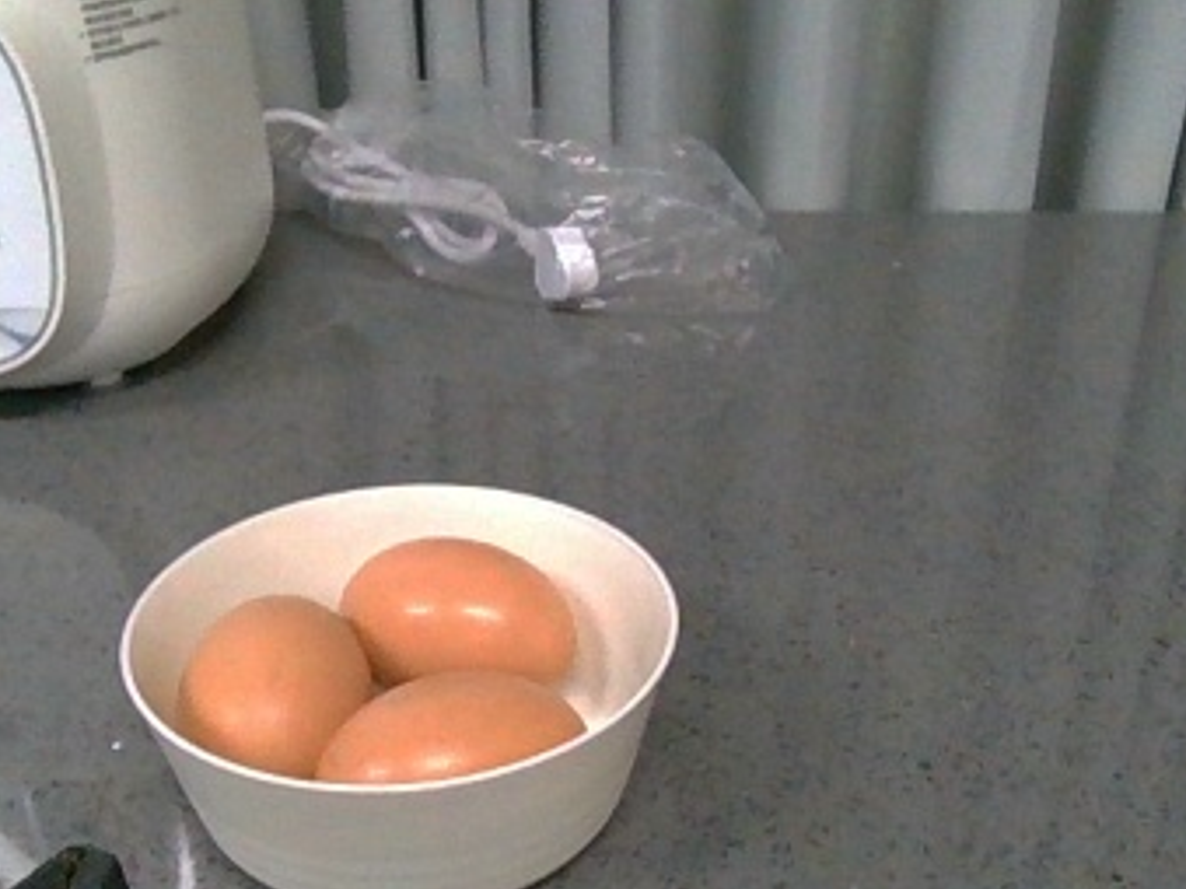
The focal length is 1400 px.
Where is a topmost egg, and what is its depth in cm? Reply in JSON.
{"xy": [439, 607], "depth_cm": 31.8}
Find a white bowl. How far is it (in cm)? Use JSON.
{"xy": [379, 852], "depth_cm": 26.2}
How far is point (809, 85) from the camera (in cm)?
69.5
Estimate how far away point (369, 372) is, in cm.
53.6
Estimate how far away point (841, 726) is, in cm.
34.1
